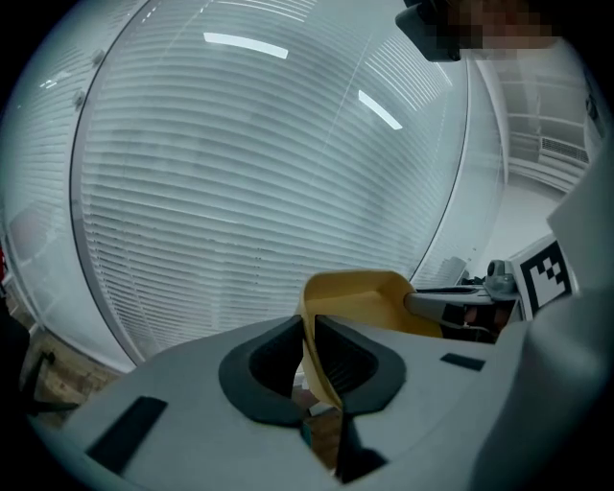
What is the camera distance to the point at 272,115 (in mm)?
280

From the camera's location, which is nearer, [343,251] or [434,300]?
[434,300]

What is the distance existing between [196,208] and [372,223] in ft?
1.805

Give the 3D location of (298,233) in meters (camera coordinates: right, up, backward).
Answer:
(-0.032, 0.033, -0.425)

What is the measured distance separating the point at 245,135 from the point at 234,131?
28 millimetres

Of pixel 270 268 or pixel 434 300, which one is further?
pixel 270 268

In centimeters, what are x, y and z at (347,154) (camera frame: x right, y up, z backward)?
(11.0, 26.0, -37.2)

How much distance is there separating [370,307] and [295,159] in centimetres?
36.6

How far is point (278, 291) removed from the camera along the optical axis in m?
0.483

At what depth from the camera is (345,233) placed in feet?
1.556

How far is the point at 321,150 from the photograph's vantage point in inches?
13.74

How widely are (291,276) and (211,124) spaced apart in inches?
19.29

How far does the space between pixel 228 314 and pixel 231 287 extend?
131 millimetres

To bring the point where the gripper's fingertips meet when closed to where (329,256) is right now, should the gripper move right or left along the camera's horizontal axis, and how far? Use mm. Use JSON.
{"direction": "right", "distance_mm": 60}

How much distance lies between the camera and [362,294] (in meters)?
0.173

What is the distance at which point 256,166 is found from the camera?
32.1 centimetres

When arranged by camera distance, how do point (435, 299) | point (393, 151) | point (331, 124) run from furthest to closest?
point (393, 151), point (331, 124), point (435, 299)

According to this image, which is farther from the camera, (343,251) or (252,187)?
(343,251)

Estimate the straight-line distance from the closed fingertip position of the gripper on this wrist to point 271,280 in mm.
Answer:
377

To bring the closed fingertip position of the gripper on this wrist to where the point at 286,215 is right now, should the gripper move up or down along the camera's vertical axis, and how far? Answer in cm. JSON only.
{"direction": "up", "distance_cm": 13.5}

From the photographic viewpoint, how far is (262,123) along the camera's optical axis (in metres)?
0.282

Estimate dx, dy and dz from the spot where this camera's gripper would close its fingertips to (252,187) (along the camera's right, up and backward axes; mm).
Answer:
(-152, 198, -228)

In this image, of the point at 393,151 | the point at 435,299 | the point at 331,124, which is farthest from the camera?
the point at 393,151

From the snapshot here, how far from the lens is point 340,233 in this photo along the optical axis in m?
0.467

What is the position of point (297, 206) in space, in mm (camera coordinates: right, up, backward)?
(-33, 105, -392)

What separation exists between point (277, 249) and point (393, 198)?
17.76 inches

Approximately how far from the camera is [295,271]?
47.3 cm
